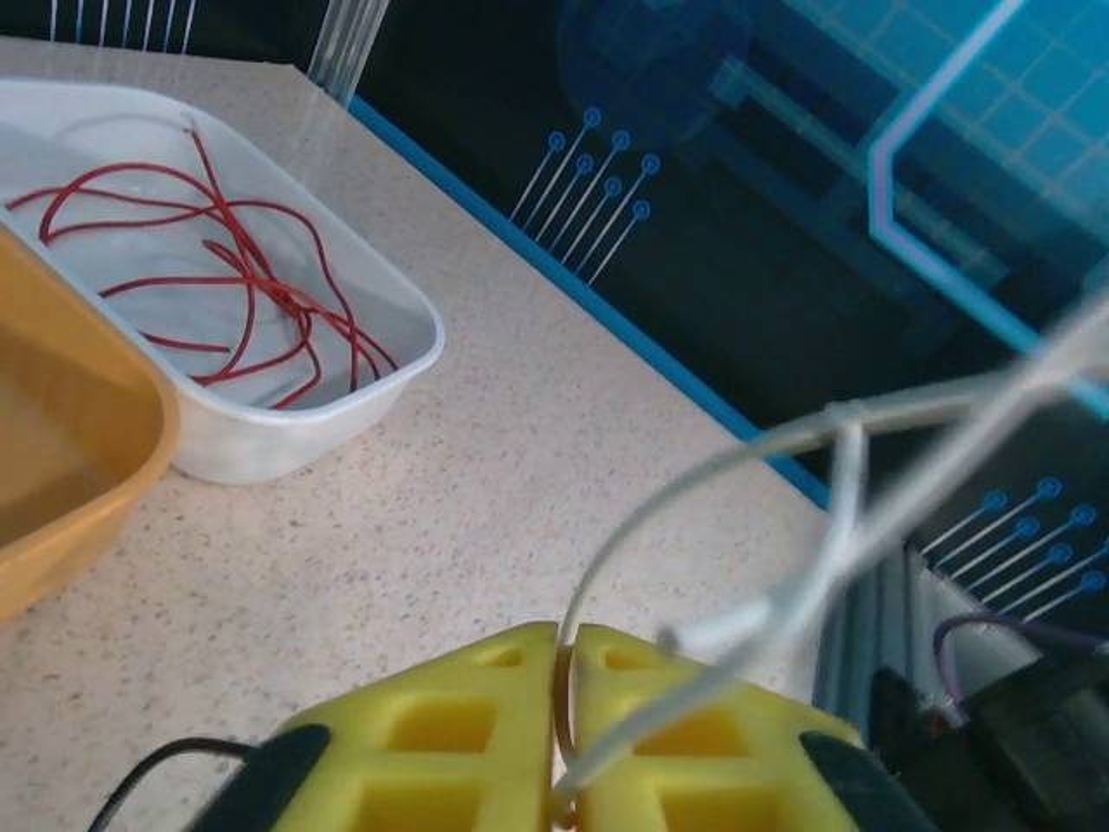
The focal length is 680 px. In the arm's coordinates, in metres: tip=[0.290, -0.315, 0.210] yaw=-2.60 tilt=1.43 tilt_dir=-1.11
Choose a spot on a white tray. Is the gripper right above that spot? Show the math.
White tray: pixel (375, 406)
Where the gripper would land: below the picture
Offset right in the picture ≈ -0.026 m
Offset up in the picture ≈ 0.219 m
Picture right, in the arm's axes = (cos(yaw), sin(yaw)) = (cos(-2.60), sin(-2.60)) = (-0.857, -0.516)
Picture up, in the arm's axes = (-sin(yaw), cos(yaw)) = (0.516, -0.857)
Move = offset right × picture right + offset up × picture up = -0.026 × (-0.857, -0.516) + 0.219 × (0.516, -0.857) = (0.135, -0.174) m
New position = tip + move = (0.290, -0.315) + (0.135, -0.174) = (0.425, -0.489) m
Length of the move = √(0.135² + (-0.174)²) = 0.220 m
Lined up (within 0.02 m)? 0.220 ≥ 0.02, so no
